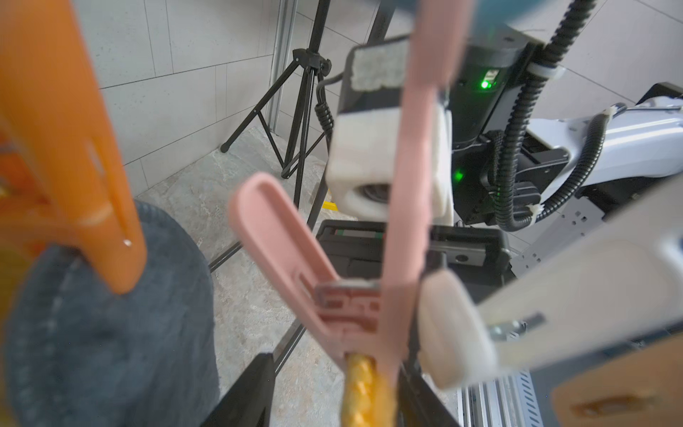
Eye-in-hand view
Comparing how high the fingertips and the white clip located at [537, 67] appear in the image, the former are lower.
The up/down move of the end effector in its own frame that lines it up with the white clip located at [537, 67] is 0.101m up.
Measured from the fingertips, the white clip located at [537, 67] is 0.173m away.
